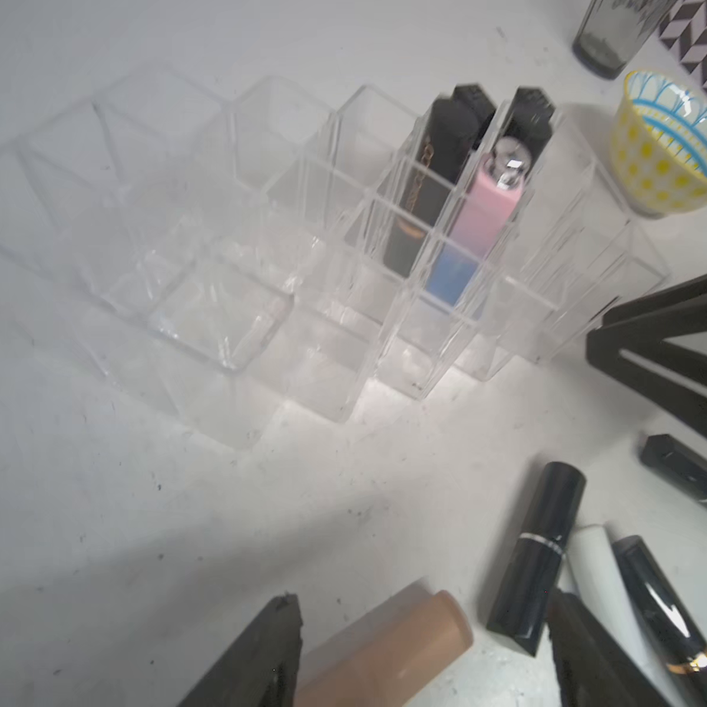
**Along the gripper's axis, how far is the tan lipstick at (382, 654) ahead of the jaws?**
about 0.8 in

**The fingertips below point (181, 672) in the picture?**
no

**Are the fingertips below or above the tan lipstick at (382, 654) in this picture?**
above

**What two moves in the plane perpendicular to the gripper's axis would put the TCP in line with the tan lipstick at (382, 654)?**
left: 0.4 in / down: 2.1 in

